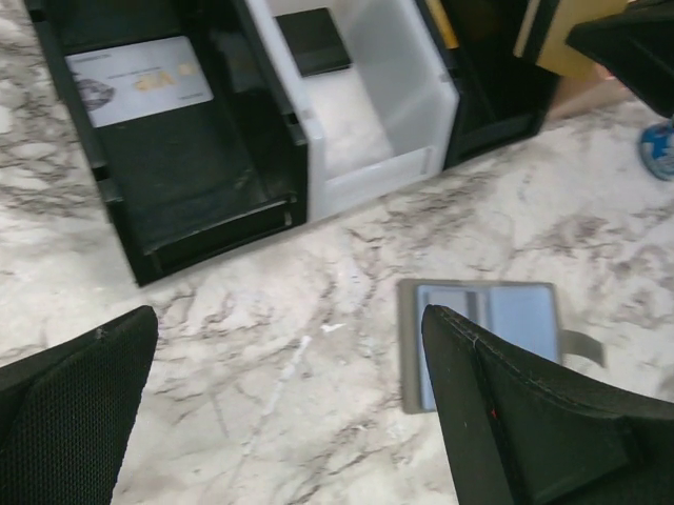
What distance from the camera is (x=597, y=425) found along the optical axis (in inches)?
2.47

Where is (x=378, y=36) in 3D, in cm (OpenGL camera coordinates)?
(3.1, 16.7, -35.5)

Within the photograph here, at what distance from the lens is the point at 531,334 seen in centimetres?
40.0

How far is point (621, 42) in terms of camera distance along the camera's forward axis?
28.1 cm

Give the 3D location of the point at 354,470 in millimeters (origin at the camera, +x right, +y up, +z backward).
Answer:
(12, -158, -328)

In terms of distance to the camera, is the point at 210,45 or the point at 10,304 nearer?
the point at 10,304

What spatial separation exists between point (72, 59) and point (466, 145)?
29.6 cm

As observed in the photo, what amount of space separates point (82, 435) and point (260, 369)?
224mm

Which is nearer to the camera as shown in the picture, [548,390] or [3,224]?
[548,390]

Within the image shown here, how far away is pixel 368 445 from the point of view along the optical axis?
33.6cm

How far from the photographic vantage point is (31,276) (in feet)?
0.888

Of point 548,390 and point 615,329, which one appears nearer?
point 548,390

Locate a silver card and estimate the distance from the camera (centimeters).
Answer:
(140, 88), 31.3 centimeters

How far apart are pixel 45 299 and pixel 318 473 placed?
0.215 metres

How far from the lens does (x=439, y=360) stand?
0.133 m

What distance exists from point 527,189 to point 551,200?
0.098ft

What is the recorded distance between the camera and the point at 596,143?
494 millimetres

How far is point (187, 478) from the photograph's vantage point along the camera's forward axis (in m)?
0.285
